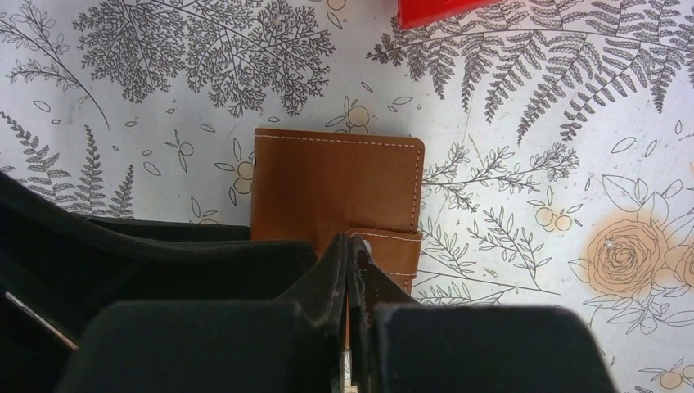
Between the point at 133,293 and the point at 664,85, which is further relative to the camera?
the point at 664,85

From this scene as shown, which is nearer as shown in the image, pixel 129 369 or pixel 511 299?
pixel 129 369

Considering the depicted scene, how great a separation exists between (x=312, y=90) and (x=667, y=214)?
187 mm

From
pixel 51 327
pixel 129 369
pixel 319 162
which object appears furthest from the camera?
pixel 319 162

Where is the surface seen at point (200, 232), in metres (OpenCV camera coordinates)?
(-0.064, 0.014, 0.152)

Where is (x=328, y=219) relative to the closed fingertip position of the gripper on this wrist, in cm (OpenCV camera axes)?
(-0.9, -0.9, 1.2)

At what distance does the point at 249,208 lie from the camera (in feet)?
0.585

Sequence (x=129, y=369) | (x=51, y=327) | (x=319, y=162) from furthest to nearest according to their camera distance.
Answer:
(x=319, y=162)
(x=51, y=327)
(x=129, y=369)

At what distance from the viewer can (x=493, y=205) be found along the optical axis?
0.577 ft

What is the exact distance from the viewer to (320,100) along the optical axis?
16.8 cm

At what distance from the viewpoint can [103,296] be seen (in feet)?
0.251

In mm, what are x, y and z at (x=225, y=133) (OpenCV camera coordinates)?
(-61, -33, 172)

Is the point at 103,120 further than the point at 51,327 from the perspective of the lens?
Yes

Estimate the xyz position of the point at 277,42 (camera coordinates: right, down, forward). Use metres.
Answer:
(-0.034, -0.073, 0.164)

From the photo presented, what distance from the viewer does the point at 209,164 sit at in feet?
0.574

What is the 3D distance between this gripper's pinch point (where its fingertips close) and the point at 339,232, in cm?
1.4

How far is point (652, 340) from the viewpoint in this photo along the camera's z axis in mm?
187

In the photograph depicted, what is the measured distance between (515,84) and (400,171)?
0.070 metres

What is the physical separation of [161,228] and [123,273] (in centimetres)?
6.4

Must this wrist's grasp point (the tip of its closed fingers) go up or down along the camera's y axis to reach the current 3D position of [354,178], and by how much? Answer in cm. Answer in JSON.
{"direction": "up", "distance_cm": 2.8}

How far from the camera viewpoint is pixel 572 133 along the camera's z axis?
0.169 meters

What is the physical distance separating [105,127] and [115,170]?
0.071ft

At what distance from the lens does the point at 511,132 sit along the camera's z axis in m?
0.170

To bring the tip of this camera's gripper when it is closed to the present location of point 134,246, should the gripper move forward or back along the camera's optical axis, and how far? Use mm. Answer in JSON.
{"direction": "back", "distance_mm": 71}

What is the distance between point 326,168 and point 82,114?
12.5 centimetres

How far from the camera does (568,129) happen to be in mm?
169

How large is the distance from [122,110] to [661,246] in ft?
0.913
